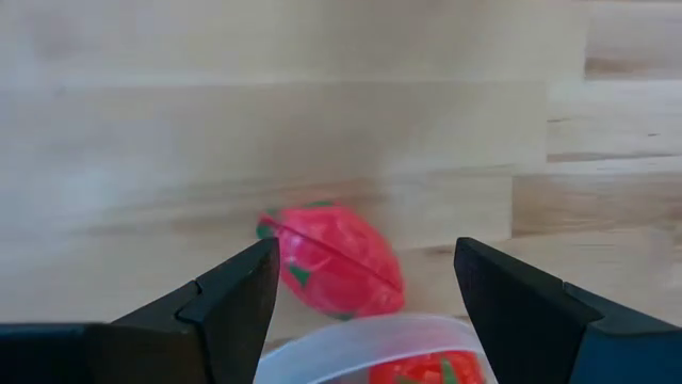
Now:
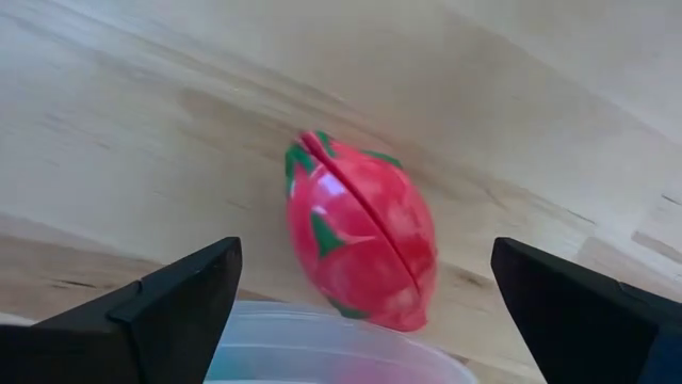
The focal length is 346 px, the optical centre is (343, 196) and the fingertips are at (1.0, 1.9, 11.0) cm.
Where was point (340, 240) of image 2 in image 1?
[311, 271]
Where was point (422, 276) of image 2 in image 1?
[387, 272]
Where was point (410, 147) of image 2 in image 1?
[342, 182]
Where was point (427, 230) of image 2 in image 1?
[373, 237]
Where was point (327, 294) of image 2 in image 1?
[322, 310]
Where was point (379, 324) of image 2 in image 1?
[369, 315]
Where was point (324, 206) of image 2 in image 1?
[293, 254]
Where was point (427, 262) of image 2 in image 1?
[386, 261]
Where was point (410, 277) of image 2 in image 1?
[376, 277]
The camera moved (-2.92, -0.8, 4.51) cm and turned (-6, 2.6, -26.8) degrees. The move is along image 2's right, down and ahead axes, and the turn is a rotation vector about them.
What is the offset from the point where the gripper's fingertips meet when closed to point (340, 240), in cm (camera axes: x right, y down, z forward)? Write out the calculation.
In image 1: (311, 271)
Lens distortion: small
Corrected for the turn = (311, 271) rotated by (6, -2.6, 26.8) degrees = (274, 210)
Shift in x = 274 - 340 = -66 px
Pixels from centre = 274 - 343 = -69 px
Depth = (focal length * move right - pixels from centre * move ahead) / shift = (346 * (-2.92) - (-69) * 4.51) / (-66) = (-1010.32 - (-311.19)) / (-66) = -699.13 / (-66) = 10.6 cm
Right of the camera = (x - centre x) * depth / focal length = (340 - 343) * 10.6 / 346 = -0.1 cm
Down from the camera = (y - centre y) * depth / focal length = (240 - 196) * 10.6 / 346 = 1.3 cm
Offset = (right, down, depth) - fingertips = (-0.1, 1.3, 10.6) - (1.0, 1.9, 11.0) = (-1.1, -0.6, -0.4) cm
Would closing now pinch that exact spot? yes
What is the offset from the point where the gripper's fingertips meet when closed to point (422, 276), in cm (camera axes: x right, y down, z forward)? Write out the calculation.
In image 1: (387, 272)
Lens distortion: small
Corrected for the turn = (387, 272) rotated by (6, -2.6, 26.8) degrees = (341, 244)
Shift in x = 341 - 422 = -81 px
Pixels from centre = 341 - 343 = -2 px
Depth = (focal length * move right - pixels from centre * move ahead) / shift = (346 * (-2.92) - (-2) * 4.51) / (-81) = (-1010.32 - (-9.02)) / (-81) = -1001.3 / (-81) = 12.4 cm
Right of the camera = (x - centre x) * depth / focal length = (422 - 343) * 12.4 / 346 = 2.8 cm
Down from the camera = (y - centre y) * depth / focal length = (276 - 196) * 12.4 / 346 = 2.9 cm
Offset = (right, down, depth) - fingertips = (2.8, 2.9, 12.4) - (1.0, 1.9, 11.0) = (1.8, 1.0, 1.4) cm
Would closing now pinch that exact spot? maybe
